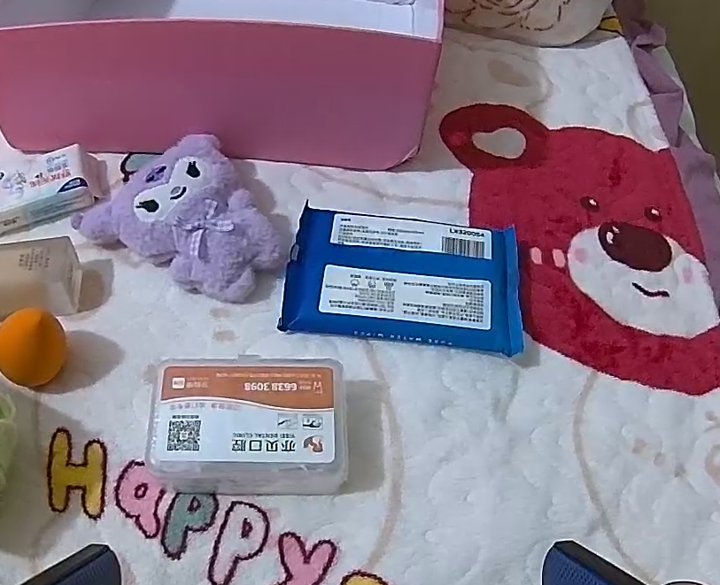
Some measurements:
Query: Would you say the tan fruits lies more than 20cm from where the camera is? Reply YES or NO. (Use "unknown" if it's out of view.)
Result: unknown
Query: In this image, is the empty pink box at [206, 88] over 68cm away from the camera? Reply YES or NO. (Use "unknown" if it's out of view.)
Result: NO
Query: Is the white tissue pack at [33, 190] more in the foreground than the surface at [244, 400]? Reply YES or NO. (Use "unknown" if it's out of view.)
Result: NO
